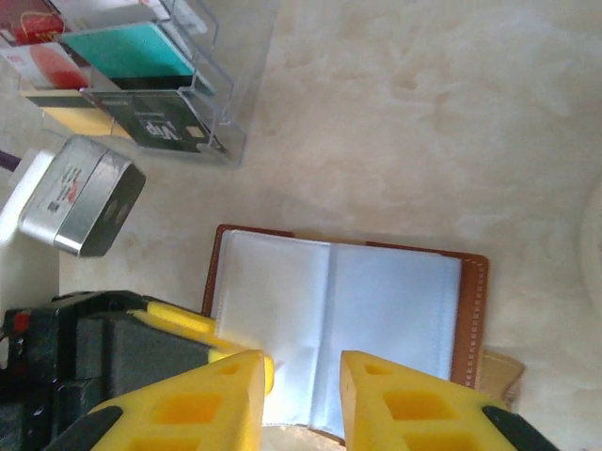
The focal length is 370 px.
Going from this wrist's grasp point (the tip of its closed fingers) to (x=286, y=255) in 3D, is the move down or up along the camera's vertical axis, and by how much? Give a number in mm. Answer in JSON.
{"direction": "up", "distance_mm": 22}

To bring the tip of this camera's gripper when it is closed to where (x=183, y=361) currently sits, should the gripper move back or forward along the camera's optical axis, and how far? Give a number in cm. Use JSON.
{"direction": "forward", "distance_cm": 3.7}

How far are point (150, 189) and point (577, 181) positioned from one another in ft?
0.87

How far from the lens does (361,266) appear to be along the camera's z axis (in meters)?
0.18

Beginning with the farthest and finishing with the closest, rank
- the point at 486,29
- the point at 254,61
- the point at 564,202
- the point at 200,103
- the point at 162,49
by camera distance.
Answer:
the point at 254,61, the point at 200,103, the point at 162,49, the point at 486,29, the point at 564,202

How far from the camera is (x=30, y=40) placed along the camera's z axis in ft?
0.85

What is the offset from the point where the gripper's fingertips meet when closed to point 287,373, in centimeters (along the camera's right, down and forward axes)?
(-0.8, 3.9, 9.6)

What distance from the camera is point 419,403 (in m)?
0.07

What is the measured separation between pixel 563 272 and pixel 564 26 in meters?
0.11

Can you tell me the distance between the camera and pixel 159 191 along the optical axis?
0.28m

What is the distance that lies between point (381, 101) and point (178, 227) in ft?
0.53

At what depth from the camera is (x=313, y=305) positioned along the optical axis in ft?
0.62

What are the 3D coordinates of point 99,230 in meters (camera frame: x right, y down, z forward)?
(-0.076, 0.000, 0.138)

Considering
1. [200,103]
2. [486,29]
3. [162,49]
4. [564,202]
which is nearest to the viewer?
[564,202]

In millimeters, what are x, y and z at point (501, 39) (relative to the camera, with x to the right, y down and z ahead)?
(96, -91, 175)

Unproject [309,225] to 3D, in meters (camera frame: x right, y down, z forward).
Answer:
(0.005, -0.002, 0.213)

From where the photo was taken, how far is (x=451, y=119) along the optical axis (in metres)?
0.18

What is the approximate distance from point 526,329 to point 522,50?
0.13 metres

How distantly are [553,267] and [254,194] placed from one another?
162 mm

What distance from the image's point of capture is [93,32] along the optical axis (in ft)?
0.69

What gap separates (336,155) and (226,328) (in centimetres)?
11.3

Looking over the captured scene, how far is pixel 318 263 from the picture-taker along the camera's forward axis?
0.19 meters

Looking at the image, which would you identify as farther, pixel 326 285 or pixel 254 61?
pixel 254 61

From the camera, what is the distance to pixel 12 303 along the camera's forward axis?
133mm

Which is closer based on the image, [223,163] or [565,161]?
[565,161]

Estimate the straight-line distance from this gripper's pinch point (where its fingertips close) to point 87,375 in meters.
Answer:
0.08

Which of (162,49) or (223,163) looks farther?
(223,163)
